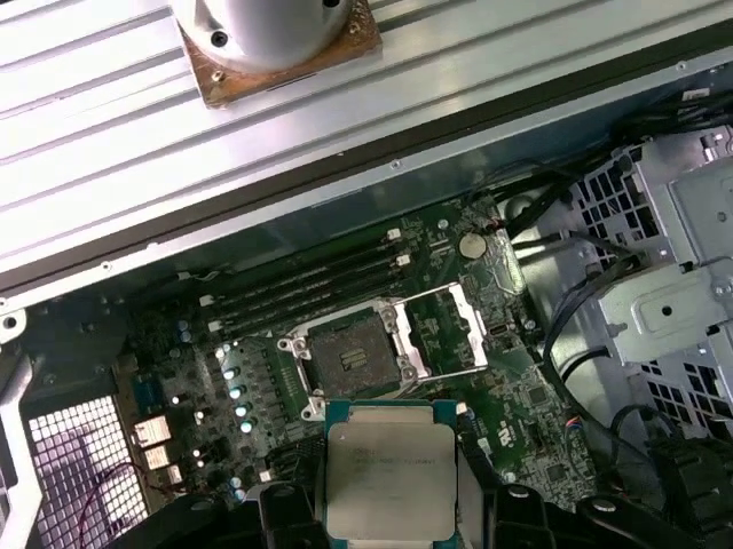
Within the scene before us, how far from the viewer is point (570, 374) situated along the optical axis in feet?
1.161

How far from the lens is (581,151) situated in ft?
1.135

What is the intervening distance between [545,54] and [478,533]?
379 mm

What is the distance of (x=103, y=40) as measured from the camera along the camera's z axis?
1.263ft

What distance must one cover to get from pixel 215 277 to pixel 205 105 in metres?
0.147

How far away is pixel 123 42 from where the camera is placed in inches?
15.14

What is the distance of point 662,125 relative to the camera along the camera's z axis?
0.268m

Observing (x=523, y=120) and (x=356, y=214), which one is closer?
(x=523, y=120)

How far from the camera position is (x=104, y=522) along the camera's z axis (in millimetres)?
262

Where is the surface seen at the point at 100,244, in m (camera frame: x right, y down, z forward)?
(-0.119, -0.016, 0.203)

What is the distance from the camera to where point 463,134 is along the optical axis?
20.3cm

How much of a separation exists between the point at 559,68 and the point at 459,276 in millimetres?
192

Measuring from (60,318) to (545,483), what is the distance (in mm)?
339

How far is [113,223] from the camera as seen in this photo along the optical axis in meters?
0.370

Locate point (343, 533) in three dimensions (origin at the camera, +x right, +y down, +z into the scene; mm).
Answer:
(-7, 84, 149)

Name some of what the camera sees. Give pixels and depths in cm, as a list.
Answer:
- cpu cover [475,332]: 29.7 cm

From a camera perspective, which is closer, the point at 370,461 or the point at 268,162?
the point at 370,461

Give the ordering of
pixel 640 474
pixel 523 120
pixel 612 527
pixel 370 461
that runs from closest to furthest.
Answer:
pixel 612 527 < pixel 370 461 < pixel 523 120 < pixel 640 474
